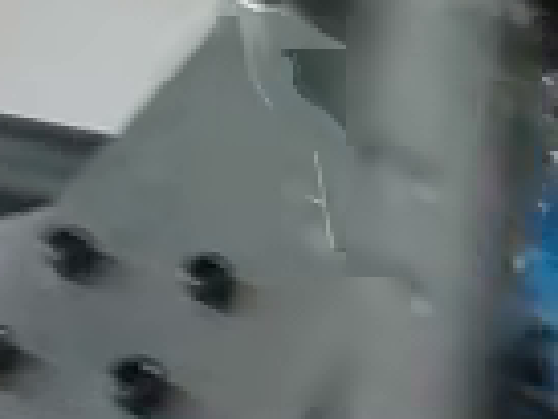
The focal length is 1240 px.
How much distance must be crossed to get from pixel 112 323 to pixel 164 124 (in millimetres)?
68

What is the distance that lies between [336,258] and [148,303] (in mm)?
39

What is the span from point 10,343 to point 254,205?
0.06 m

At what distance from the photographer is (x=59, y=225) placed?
27.4 centimetres

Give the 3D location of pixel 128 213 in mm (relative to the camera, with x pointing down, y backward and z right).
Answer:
(1, -284, -32)

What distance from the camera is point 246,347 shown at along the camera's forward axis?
250 millimetres

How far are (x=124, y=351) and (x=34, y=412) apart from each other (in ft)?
0.07

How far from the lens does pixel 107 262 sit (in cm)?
27.2

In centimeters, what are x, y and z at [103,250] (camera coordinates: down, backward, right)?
(0.8, -27.5, -3.6)

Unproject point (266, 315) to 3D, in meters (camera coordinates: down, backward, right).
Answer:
(0.021, -0.257, -0.002)

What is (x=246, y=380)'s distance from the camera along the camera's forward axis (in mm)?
244

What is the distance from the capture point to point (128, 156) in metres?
0.30

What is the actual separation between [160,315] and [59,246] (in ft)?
0.09

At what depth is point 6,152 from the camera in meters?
0.35

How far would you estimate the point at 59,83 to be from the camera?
157.9cm

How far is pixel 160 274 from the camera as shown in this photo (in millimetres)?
268

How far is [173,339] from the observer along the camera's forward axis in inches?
9.98
